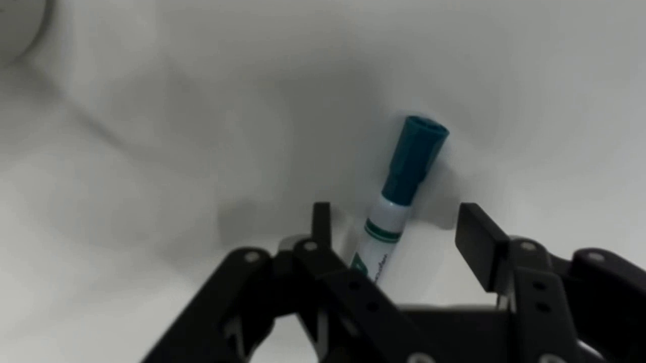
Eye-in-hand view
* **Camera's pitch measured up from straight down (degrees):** 26°
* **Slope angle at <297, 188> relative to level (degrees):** 0°
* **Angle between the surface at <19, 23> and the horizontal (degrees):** 82°
